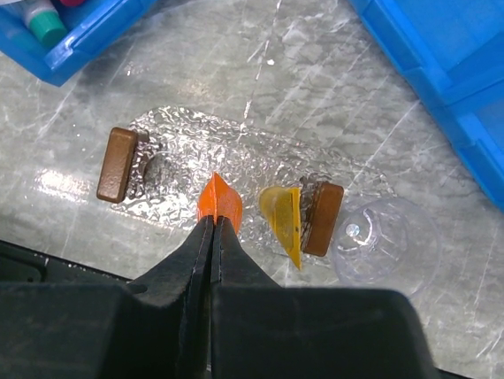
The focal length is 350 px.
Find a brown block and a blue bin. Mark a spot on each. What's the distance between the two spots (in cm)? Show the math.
Brown block: pixel (116, 169), depth ≈ 27.5 cm
Blue bin: pixel (111, 10), depth ≈ 29.2 cm
Gap in the image plane ≈ 13.6 cm
Depth gap = 29.2 - 27.5 = 1.7 cm
Straight-line distance = √(gap in the image plane² + depth gap²) = √(13.6² + 1.7²) = 13.7 cm
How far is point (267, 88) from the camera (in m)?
0.348
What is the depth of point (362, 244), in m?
0.352
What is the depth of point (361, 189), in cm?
35.5
